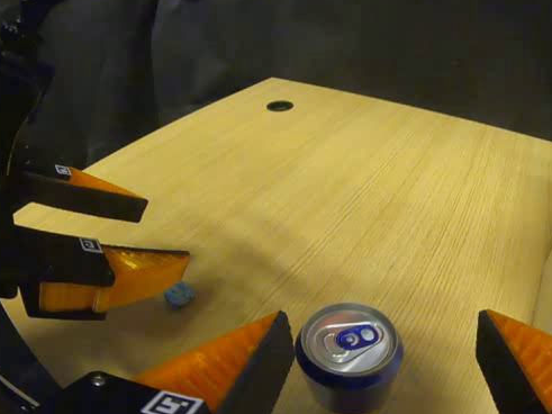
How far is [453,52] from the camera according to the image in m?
0.43

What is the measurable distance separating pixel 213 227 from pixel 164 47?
0.55 metres

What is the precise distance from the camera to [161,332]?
0.25m

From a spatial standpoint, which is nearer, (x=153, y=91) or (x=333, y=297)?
(x=333, y=297)

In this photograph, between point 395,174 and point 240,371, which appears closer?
point 240,371

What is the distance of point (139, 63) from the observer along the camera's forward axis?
2.087ft

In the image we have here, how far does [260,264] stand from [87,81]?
56.4cm

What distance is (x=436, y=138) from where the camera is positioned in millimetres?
450

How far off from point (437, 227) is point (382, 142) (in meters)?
0.18

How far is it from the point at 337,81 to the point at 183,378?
1.938 ft

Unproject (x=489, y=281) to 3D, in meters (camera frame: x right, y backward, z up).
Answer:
(0.165, -0.249, -0.074)

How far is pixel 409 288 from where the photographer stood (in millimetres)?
259

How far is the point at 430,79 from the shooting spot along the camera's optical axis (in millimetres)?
482

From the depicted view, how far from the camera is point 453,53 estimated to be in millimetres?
431

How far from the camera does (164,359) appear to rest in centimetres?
22.7

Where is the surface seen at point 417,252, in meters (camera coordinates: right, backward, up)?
(0.119, -0.291, -0.046)

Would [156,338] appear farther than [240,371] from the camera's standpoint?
Yes

